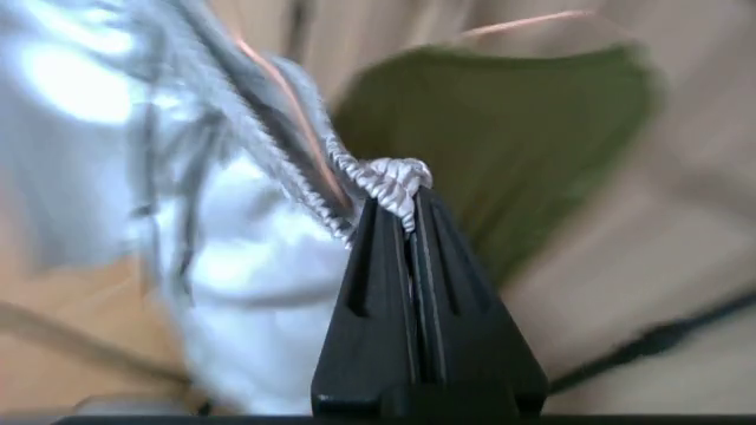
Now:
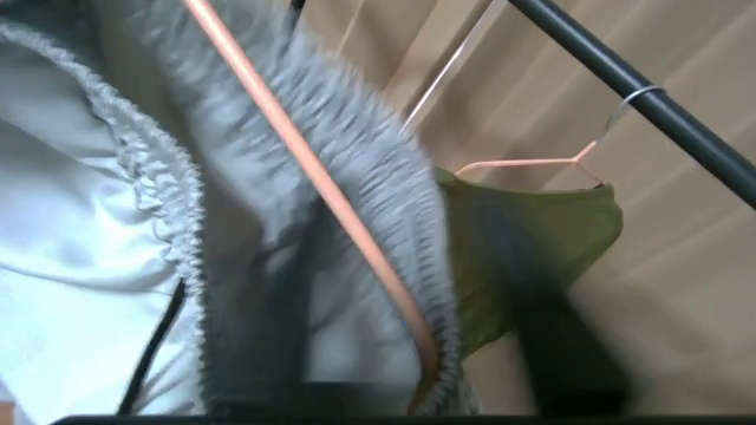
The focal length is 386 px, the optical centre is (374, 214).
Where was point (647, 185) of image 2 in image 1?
[696, 46]
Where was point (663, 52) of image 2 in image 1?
out of view
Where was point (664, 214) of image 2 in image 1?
[719, 74]
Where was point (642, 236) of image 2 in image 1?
[696, 106]
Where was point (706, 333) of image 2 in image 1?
out of view
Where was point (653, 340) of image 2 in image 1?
[724, 222]
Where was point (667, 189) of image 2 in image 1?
[720, 45]
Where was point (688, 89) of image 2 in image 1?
out of view
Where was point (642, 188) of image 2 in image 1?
[689, 51]
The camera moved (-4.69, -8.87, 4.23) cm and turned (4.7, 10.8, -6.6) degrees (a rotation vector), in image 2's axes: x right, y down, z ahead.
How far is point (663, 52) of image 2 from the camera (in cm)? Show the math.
In image 1: out of view, so can't triangulate
Estimated depth: about 45.9 cm
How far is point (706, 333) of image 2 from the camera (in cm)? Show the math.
In image 1: out of view, so can't triangulate
Estimated depth: about 57.0 cm
